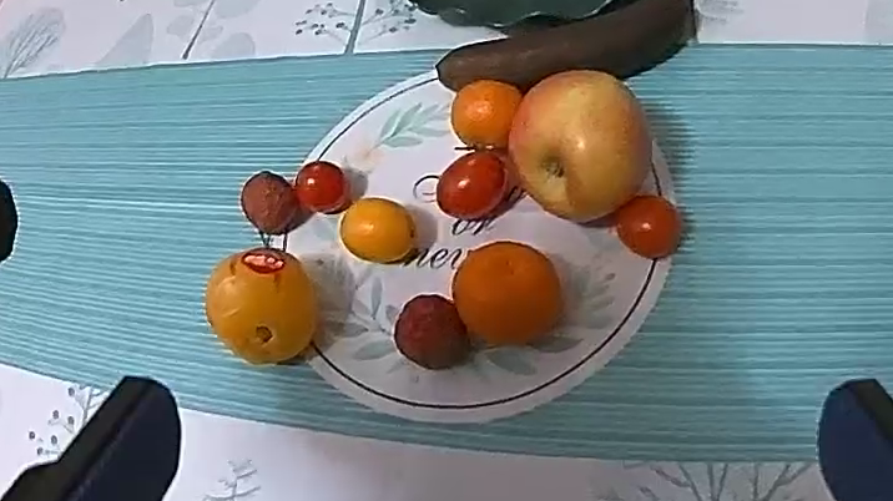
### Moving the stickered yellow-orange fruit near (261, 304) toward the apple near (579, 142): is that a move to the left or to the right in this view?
right

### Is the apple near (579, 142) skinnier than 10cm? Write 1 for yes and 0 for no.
1

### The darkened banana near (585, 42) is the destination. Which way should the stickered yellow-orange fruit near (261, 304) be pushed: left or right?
right

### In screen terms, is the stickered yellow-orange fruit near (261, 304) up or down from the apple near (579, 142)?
down

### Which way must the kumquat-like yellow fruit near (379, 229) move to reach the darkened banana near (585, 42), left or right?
right

